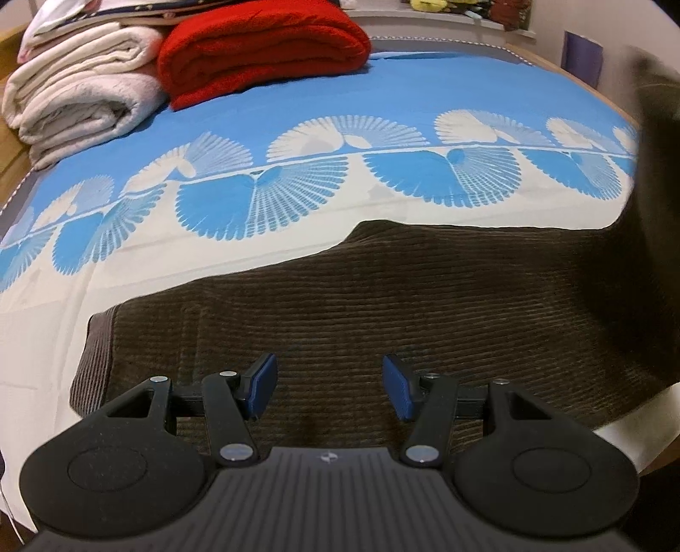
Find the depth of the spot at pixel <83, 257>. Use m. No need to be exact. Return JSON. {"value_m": 0.39}
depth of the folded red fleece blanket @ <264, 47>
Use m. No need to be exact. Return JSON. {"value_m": 0.61}
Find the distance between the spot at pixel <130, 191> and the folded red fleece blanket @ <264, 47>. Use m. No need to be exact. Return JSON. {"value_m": 0.48}
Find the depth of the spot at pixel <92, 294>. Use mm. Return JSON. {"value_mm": 344}
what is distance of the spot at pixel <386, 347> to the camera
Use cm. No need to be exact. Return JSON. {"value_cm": 26}
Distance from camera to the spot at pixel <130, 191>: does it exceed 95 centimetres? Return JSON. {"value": false}
